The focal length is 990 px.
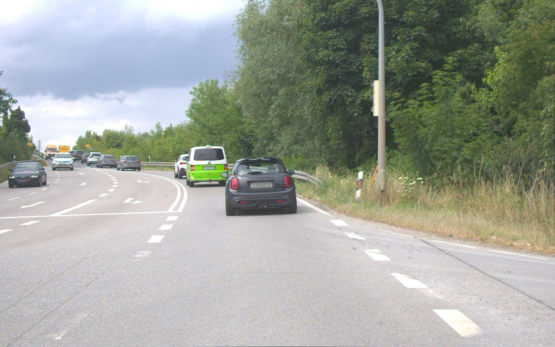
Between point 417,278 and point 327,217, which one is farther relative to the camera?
point 327,217

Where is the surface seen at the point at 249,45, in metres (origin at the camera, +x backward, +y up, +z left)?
(-50.14, 6.24, 1.32)

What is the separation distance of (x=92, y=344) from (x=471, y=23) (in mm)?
30148

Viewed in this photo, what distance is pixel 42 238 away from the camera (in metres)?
18.6

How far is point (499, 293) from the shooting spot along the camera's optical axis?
10871mm

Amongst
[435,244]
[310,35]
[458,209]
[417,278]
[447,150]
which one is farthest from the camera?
[310,35]

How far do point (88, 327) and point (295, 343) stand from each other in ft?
6.41

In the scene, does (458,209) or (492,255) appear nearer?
(492,255)

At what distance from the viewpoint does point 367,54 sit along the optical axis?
3771 cm

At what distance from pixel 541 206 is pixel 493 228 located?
6.98 ft

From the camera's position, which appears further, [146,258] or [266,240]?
[266,240]

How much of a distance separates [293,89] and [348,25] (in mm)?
8744

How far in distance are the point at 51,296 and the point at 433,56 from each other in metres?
26.1

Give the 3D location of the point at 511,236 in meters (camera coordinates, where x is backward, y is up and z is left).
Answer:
(-17.20, -1.14, -4.09)

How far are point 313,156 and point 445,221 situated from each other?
123ft

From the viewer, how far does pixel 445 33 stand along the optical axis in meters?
36.4

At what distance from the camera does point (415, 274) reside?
1271 cm

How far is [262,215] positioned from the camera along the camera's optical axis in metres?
24.0

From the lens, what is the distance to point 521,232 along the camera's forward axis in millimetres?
17737

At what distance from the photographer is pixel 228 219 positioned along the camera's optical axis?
22928mm

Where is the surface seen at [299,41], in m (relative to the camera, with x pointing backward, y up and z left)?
(-41.98, 5.39, -1.00)

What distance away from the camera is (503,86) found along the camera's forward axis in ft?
104

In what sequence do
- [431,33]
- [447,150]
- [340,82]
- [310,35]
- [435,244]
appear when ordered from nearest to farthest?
[435,244], [447,150], [431,33], [340,82], [310,35]
